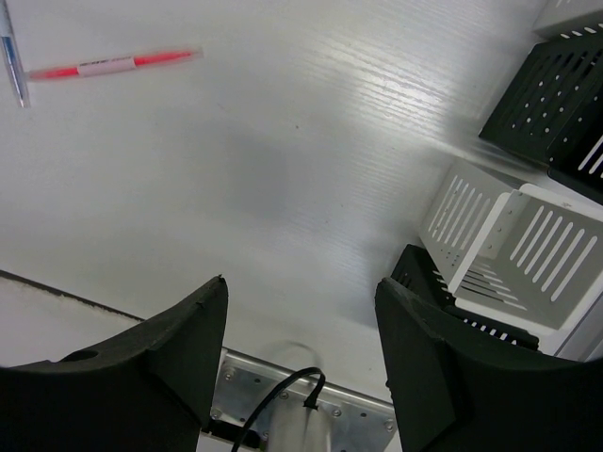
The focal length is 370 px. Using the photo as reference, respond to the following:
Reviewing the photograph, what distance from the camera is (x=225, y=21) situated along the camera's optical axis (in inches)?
11.01

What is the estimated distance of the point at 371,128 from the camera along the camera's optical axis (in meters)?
0.301

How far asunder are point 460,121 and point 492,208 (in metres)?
0.113

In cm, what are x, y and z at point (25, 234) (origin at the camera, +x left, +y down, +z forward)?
(27.5, 0.4, 35.7)

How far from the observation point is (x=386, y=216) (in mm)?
327

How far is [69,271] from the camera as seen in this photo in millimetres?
369

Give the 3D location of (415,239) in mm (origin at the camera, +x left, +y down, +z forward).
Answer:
(-97, 8, 333)

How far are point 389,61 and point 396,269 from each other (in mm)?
176

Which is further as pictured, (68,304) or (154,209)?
(68,304)

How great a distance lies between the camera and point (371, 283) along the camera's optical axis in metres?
0.352

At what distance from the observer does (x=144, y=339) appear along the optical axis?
0.276 ft

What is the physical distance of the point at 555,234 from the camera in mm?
267

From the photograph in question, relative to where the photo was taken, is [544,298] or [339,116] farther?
[339,116]

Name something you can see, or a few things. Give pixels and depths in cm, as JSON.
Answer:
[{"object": "white slotted container", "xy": [528, 253], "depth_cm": 29.1}]

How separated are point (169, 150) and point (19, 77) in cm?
13.4

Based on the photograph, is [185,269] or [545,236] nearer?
[545,236]

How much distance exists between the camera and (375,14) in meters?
0.272

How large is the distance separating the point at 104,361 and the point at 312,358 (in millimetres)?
340
